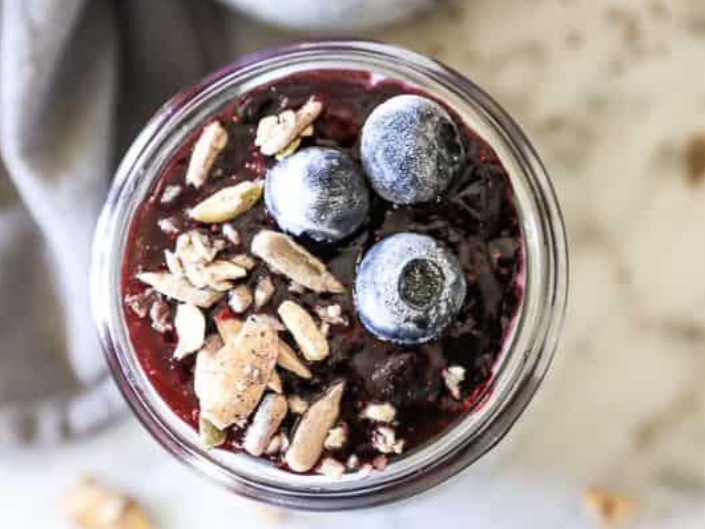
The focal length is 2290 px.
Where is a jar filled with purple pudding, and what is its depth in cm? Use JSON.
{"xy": [329, 273], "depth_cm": 33.3}
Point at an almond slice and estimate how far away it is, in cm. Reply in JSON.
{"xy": [240, 374], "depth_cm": 32.9}
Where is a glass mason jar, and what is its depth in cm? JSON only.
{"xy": [515, 351], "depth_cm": 34.0}
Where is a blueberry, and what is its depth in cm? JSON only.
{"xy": [409, 289], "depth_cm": 32.0}
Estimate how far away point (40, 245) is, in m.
0.390
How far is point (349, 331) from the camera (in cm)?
33.2
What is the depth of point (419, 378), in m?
0.331
